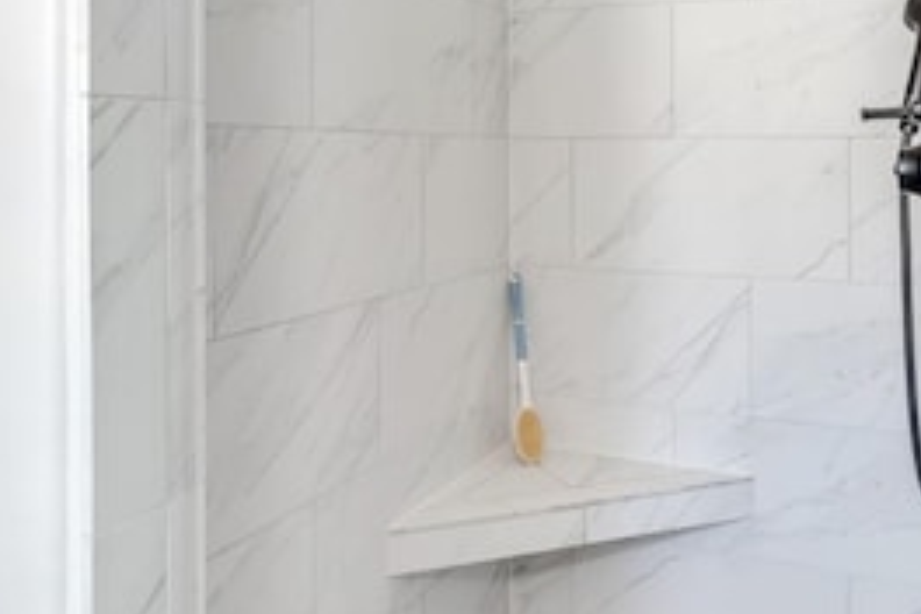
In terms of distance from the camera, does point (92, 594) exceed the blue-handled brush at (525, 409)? nope
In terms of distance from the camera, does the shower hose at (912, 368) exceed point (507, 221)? nope
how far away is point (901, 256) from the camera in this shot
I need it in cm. It's roughly 151.4 cm from the lens.
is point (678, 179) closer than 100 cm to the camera nope
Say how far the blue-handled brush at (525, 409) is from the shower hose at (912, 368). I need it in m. About 0.562 m, straight-line.
